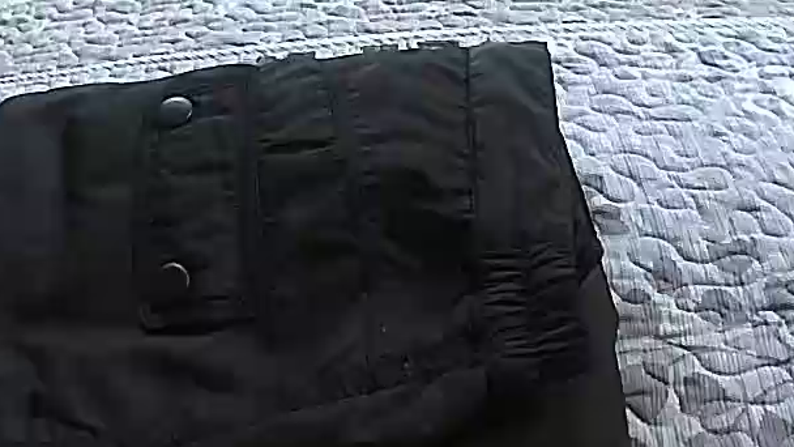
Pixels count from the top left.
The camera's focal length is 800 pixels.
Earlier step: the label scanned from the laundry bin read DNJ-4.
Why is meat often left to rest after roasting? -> Resting lets the juices settle back into the meat so it stays moist when sliced.
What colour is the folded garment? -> Black or very dark
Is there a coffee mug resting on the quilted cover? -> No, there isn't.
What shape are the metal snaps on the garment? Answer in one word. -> Round
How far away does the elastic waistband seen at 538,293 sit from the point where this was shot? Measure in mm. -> 277 mm
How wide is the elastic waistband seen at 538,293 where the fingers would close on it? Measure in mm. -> 33 mm
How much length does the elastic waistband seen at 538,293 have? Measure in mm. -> 47 mm
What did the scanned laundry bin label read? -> The laundry bin label read DNJ-4.
